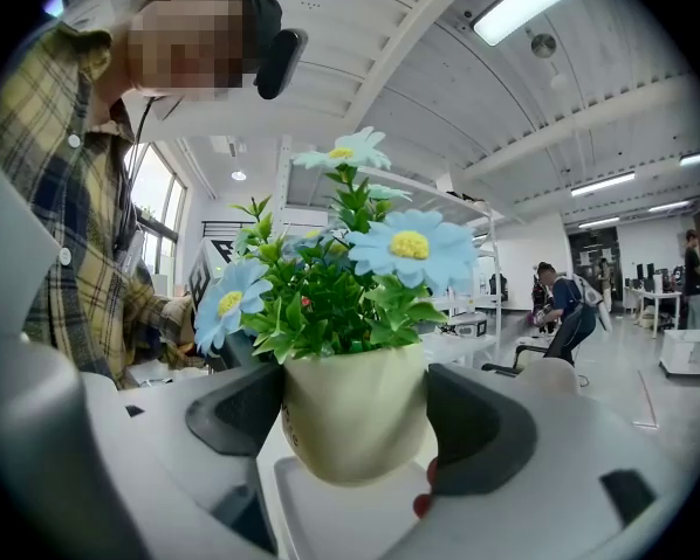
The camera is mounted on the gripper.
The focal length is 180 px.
Report the depth value at pixel (390, 132). Roughly is fine. 3 feet
How far into the scene is pixel (420, 161), counting from the camera? Roughly is fine. 4 feet
Tell me the distance from the viewpoint to pixel (440, 207). Roughly is fine. 5 feet
3 feet — is pixel (390, 151) closer than that to the camera? (Y/N) N
How far into the scene is pixel (313, 122), counting from the camera? Roughly is fine. 3 feet
